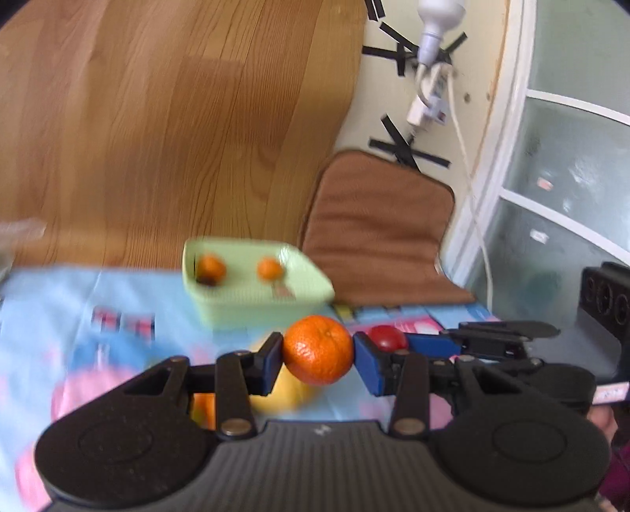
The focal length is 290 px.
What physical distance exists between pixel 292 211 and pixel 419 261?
0.331m

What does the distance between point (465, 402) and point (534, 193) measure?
0.674 metres

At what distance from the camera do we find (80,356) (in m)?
0.198

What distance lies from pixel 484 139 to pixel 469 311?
44.3 cm

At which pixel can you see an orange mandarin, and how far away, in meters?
(317,350), 0.135 meters

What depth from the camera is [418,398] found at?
71 millimetres

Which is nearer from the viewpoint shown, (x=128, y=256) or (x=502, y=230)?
(x=128, y=256)

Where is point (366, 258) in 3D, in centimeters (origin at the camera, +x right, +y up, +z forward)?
(8.8, 2.6, 58.3)

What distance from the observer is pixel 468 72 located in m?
0.508

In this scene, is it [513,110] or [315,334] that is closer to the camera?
[315,334]

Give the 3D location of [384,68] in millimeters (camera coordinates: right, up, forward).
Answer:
(113, 370, 436)

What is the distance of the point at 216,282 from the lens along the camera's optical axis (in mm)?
386

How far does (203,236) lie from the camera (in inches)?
17.78

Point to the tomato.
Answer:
(387,336)

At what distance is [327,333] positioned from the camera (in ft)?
0.467

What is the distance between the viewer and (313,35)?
344 millimetres

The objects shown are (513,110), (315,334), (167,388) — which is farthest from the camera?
(513,110)

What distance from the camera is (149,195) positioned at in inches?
14.82

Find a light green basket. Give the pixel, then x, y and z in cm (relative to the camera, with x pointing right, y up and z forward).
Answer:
(256,303), at (-6.8, -3.4, 29.4)

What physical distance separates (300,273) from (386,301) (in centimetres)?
14.2
